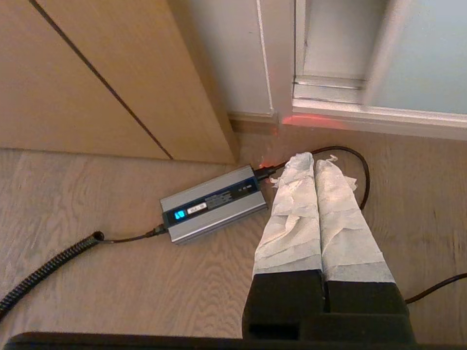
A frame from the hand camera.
[INFO] true width of the grey power box (centimetres): 10.8
[INFO] depth to the grey power box (centimetres): 70.1
[INFO] the grey power box major axis length (centimetres): 22.2
